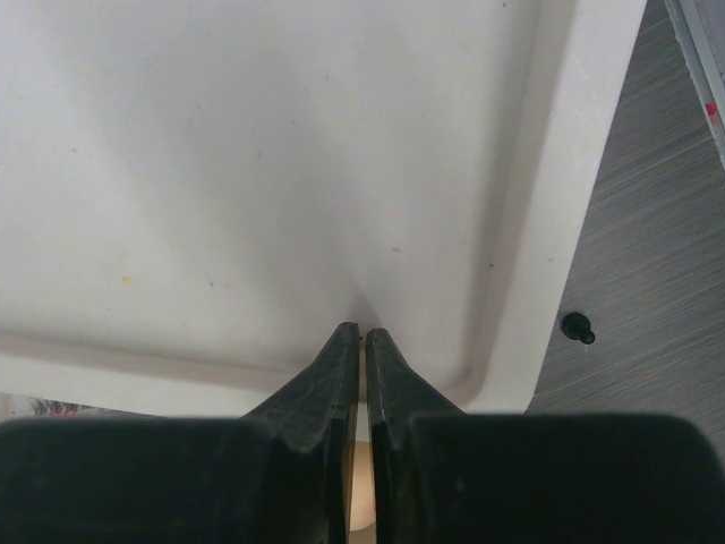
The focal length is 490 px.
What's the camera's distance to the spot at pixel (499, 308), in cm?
15.3 cm
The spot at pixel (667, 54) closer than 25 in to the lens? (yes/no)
yes
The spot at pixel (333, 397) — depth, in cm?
9.1 cm
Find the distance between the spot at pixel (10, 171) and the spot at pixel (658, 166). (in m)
0.392 m
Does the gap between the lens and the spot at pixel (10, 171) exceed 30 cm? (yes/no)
no
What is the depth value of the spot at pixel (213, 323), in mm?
165 mm
